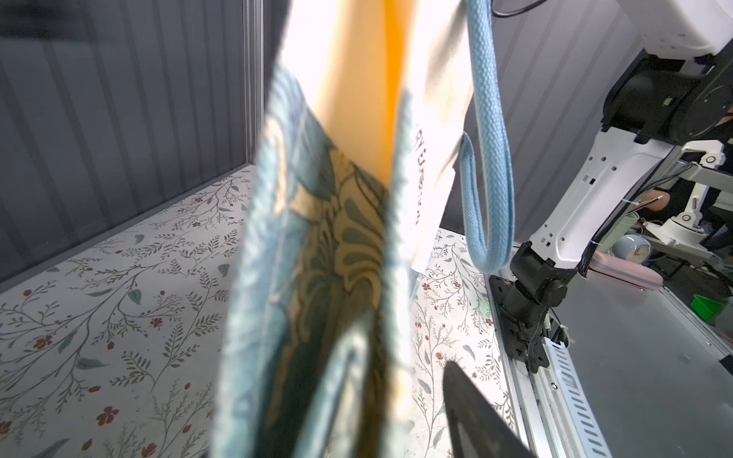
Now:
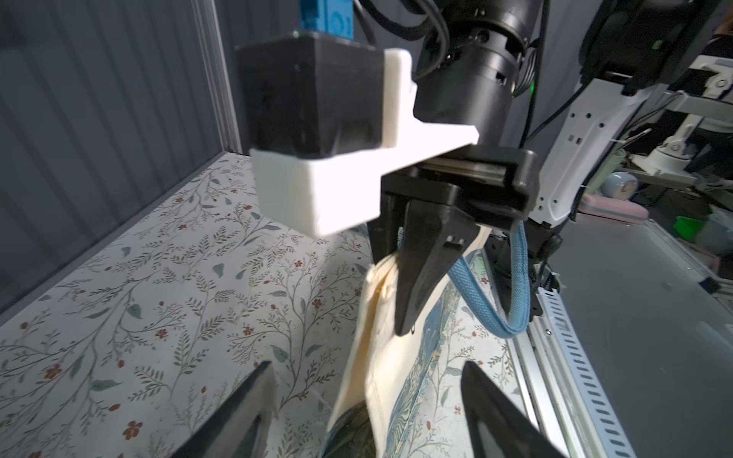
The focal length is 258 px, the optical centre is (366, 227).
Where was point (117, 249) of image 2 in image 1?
[131, 235]
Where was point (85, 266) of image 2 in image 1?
[98, 246]
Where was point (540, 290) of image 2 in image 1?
[546, 340]
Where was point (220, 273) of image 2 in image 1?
[225, 273]
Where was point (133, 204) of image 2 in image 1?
[155, 196]
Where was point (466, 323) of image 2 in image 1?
[467, 362]
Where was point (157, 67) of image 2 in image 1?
[203, 79]
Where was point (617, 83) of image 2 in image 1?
[631, 132]
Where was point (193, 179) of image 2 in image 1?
[215, 183]
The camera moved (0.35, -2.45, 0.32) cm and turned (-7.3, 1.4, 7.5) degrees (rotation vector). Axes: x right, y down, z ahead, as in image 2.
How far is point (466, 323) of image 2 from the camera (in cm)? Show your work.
Same point in image 1: (467, 362)
Lens distortion: small, but non-square pixels can throw off triangulation
Estimated depth: about 43.6 cm
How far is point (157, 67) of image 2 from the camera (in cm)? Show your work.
Same point in image 1: (203, 79)
Lens distortion: small, but non-square pixels can throw off triangulation
Estimated depth: about 52.8 cm
